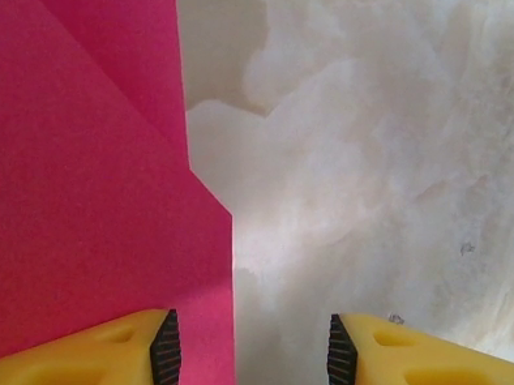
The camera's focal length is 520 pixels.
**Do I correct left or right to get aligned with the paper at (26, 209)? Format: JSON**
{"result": "left"}

